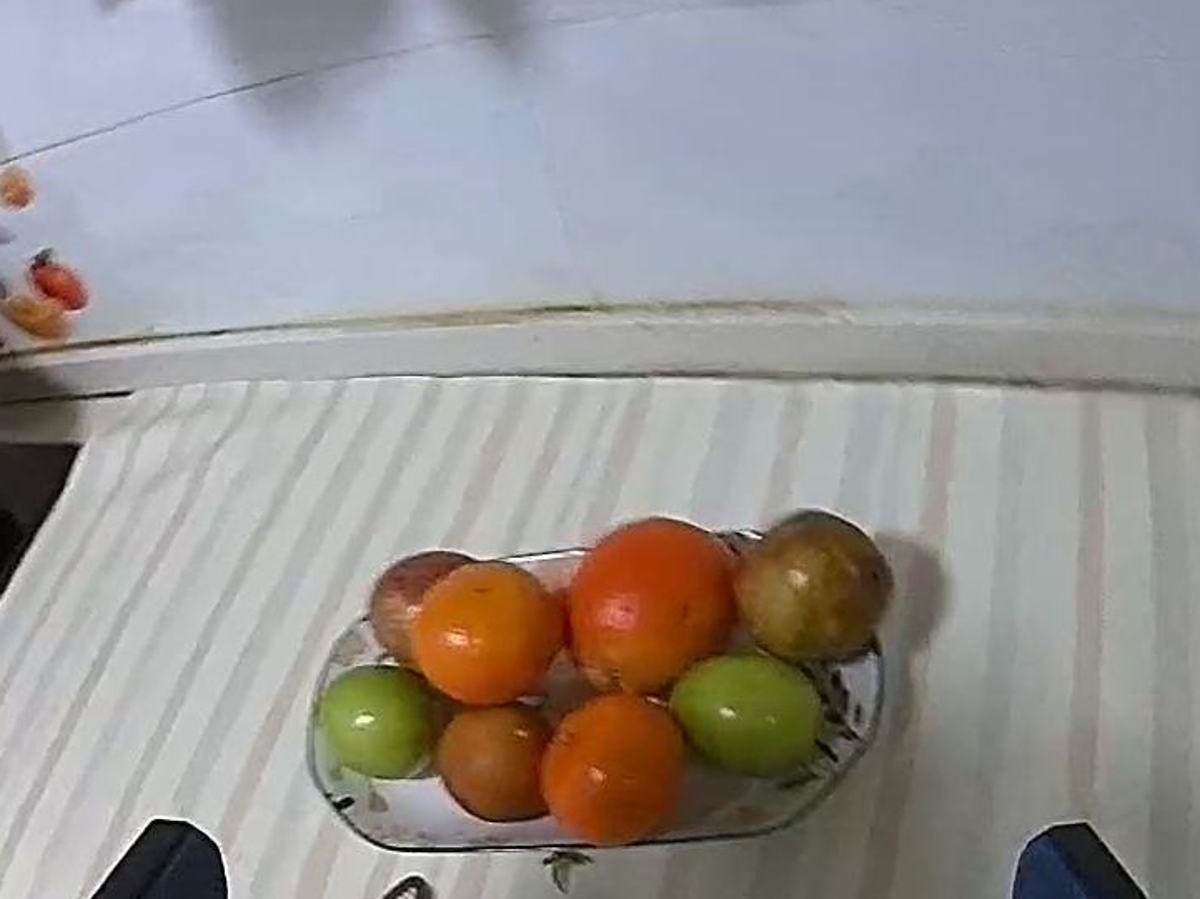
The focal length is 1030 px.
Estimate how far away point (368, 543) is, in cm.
59.7
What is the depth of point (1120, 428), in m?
0.50
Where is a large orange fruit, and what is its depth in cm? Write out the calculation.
Location: (654, 591)
Opposite edges: (570, 605), (734, 605)
Apparent span = 734 - 570 = 164 px
Real span ≈ 7.0 cm
Distance = focal length × real span / apparent span = 1030 × 7.0 / 164 = 44.0 cm
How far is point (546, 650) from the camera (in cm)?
42.6
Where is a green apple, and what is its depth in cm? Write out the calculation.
Location: (748, 711)
Opposite edges: (671, 694), (819, 731)
Apparent span = √((819 - 671)² + (731 - 694)²) = 153 px
Real span ≈ 6.3 cm
Distance = focal length × real span / apparent span = 1030 × 6.3 / 153 = 42.4 cm
